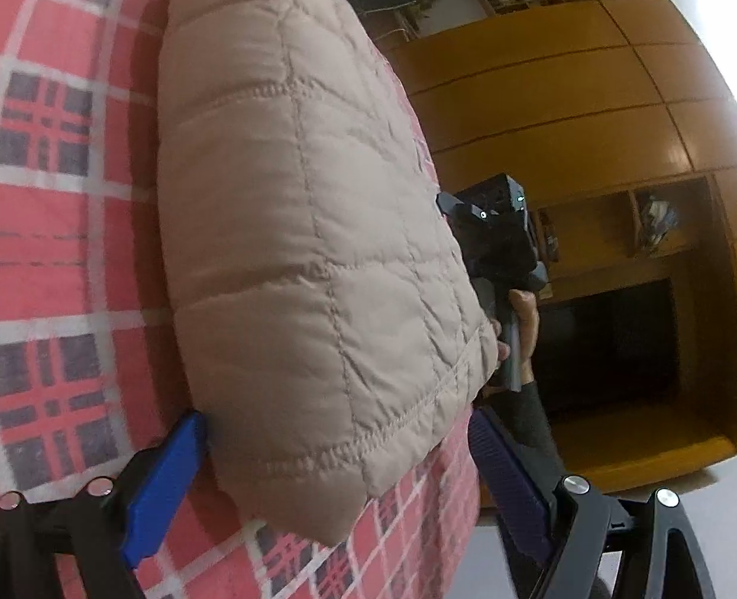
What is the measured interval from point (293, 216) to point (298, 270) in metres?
0.02

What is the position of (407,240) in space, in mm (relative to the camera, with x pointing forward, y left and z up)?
(168, -18, 28)

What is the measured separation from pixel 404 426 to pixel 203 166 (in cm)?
12.6

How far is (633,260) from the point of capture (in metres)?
1.56

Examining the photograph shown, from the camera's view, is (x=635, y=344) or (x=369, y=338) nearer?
(x=369, y=338)

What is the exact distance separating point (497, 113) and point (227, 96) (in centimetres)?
183.3

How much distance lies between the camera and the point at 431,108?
1704 mm

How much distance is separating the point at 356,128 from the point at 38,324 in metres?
0.15

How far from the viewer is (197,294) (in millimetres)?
118

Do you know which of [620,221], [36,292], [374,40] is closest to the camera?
[36,292]

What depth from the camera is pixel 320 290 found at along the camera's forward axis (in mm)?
117

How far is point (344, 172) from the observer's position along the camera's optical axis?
133mm

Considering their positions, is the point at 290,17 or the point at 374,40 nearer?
the point at 290,17

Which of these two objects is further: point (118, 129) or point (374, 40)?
point (374, 40)

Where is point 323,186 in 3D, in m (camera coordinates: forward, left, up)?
(0.124, 0.015, 0.040)

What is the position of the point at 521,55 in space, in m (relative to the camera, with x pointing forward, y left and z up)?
(1.491, -0.846, 1.299)

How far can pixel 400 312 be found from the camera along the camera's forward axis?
150mm

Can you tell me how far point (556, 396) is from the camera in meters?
2.37

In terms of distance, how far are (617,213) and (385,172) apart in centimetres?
190.9

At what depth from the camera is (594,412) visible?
2.14 metres

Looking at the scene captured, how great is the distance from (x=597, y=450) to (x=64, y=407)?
2.19 metres

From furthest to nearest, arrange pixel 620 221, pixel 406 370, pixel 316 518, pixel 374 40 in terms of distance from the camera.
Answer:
pixel 374 40 > pixel 620 221 > pixel 406 370 > pixel 316 518

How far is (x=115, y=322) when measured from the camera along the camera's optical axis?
10.9cm
